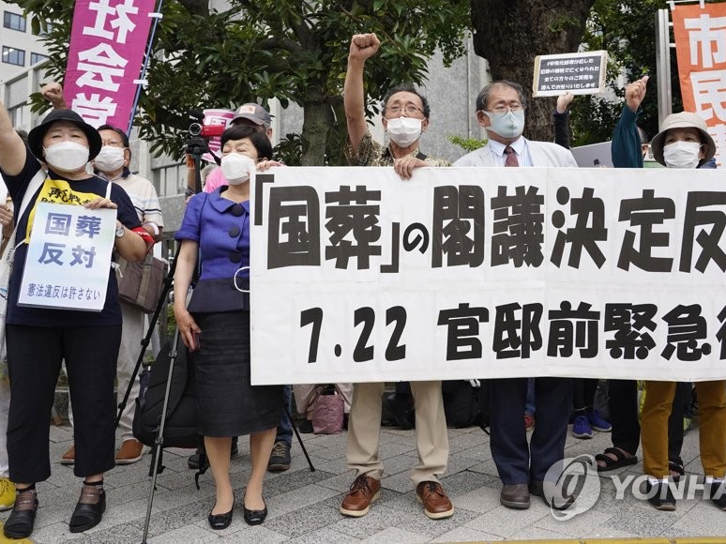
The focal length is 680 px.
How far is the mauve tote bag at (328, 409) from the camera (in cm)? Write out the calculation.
Edges: (325, 384), (325, 434)
Actual size ≈ 38.2 cm
Apparent size = 434 - 384 = 50 px
Distance from the camera = focal length * actual size / apparent size = 680 * 38.2 / 50 = 519.5 cm
